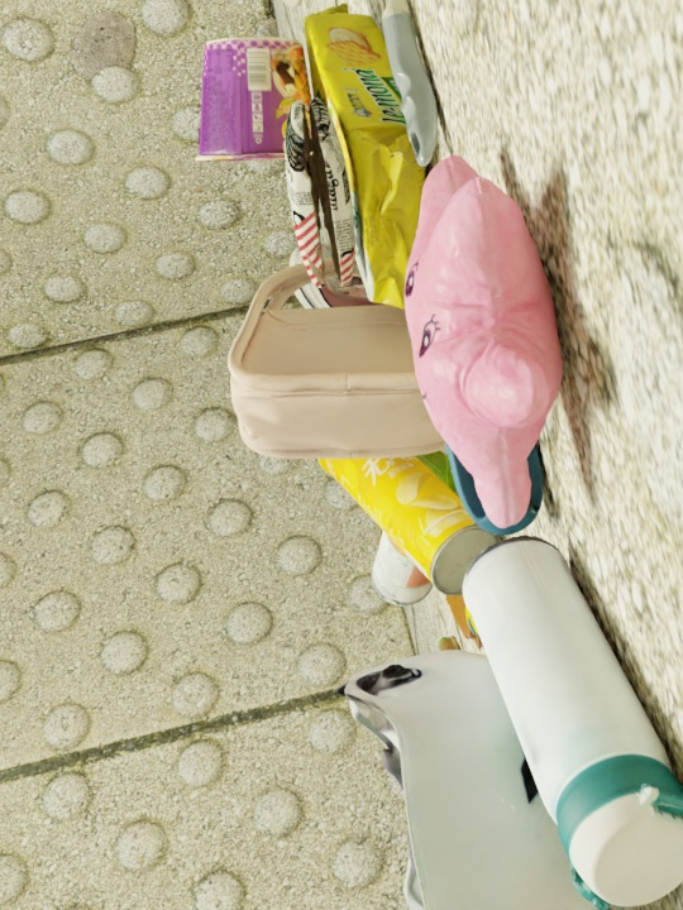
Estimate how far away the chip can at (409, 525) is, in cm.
102.5
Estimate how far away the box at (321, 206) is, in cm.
88.4
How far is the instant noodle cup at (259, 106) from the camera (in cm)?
99.4
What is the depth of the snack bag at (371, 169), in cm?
95.9
